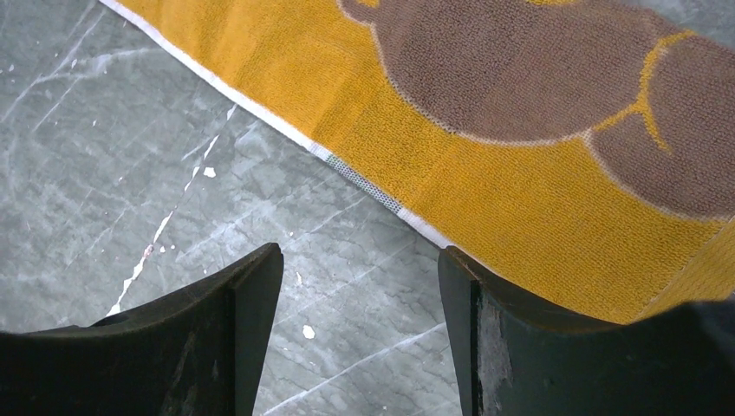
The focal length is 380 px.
Is the mustard-yellow towel at x=527, y=119 beyond where the jaws end up after a 8.6 centimeters advance along their pointing direction? Yes or no? Answer: No.
I'm aiming for the mustard-yellow towel at x=527, y=119: left or right from here? Tell me briefly. Answer: Hmm, right.
